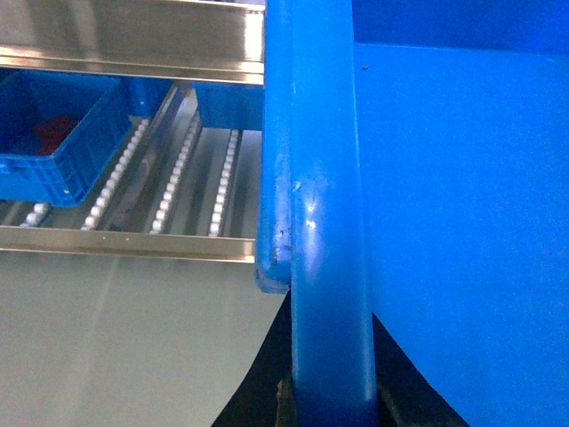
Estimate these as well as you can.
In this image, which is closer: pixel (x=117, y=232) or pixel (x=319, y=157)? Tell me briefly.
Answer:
Looks like pixel (x=319, y=157).
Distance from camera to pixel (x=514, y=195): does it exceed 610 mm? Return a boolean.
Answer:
false
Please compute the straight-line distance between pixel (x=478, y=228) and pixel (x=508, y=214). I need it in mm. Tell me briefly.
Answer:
25 mm
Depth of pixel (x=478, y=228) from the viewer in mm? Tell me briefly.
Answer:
Maybe 241 mm.
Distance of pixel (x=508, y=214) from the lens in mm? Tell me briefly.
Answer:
Maybe 245 mm.
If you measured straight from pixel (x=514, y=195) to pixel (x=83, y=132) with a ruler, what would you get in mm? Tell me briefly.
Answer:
Around 988 mm, point to point.
